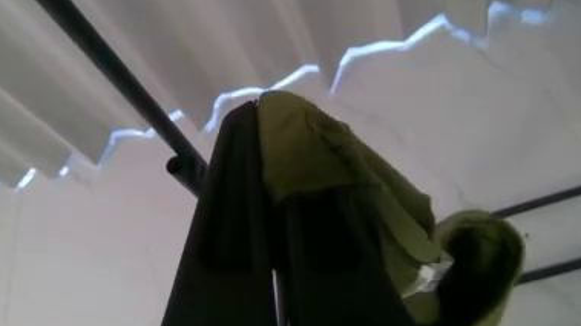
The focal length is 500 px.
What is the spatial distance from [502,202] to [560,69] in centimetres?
39.0

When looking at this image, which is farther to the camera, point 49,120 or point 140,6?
point 49,120

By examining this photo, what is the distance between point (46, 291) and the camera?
1414mm

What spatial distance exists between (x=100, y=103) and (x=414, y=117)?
0.91 metres

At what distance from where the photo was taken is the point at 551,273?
1.12m

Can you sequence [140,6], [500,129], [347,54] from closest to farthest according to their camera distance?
[140,6] → [500,129] → [347,54]

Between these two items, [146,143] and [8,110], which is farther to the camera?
[146,143]

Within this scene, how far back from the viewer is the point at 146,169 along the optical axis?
4.979 ft

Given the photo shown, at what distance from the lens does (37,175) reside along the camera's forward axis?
5.326ft

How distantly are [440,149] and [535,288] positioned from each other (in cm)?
37.1

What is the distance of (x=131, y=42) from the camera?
3.920ft

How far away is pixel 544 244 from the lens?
115.5 centimetres

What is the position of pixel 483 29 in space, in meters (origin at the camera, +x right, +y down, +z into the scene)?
(0.512, -0.361, 1.396)

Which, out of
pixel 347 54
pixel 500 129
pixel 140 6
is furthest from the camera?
pixel 347 54

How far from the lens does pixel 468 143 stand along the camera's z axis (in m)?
1.30

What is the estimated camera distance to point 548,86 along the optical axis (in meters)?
1.31

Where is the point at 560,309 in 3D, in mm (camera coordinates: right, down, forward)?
(530, 290, 1097)

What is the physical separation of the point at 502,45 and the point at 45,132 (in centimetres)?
133.9

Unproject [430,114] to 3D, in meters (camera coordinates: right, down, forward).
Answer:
(0.359, -0.131, 1.361)

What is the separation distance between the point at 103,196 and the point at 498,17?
1.27 metres

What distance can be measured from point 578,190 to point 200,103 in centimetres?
97.1

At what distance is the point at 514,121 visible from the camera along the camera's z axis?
4.245 ft

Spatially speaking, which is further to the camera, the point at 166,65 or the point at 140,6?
the point at 166,65
